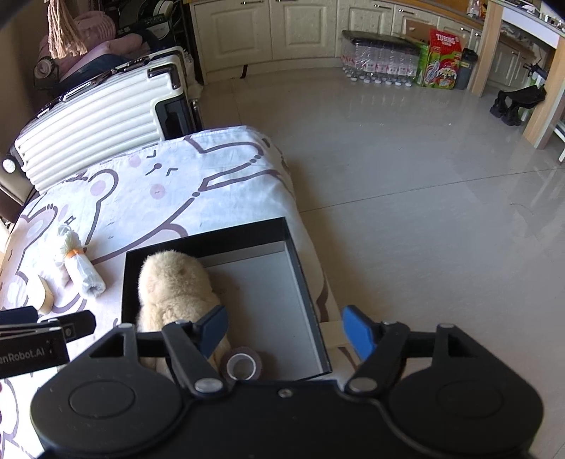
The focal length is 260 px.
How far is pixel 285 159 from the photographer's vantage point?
2.428 ft

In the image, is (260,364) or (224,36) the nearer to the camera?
(260,364)

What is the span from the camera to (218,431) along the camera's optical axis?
0.136 feet

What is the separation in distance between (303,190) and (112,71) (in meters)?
0.581

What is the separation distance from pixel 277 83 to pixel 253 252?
1085mm

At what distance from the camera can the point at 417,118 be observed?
907 mm

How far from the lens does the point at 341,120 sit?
87.0 cm

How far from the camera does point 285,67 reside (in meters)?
1.174

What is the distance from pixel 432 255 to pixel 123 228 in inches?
25.15

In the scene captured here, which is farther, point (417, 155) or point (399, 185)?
point (417, 155)

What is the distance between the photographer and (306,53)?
3.688ft

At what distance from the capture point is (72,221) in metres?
0.404

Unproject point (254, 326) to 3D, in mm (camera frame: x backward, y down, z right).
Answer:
(-293, 94, -39)

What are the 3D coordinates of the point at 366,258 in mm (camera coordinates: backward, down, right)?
(-548, 30, 169)

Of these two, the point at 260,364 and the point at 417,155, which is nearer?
the point at 260,364

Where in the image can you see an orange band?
[74, 253]

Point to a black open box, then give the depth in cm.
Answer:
[301,280], 27.3 cm

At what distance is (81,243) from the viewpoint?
0.371 m

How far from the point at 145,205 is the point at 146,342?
0.402 meters

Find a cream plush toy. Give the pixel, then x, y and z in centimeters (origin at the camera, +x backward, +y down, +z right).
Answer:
[173, 286], at (-24.4, 4.2, -11.4)
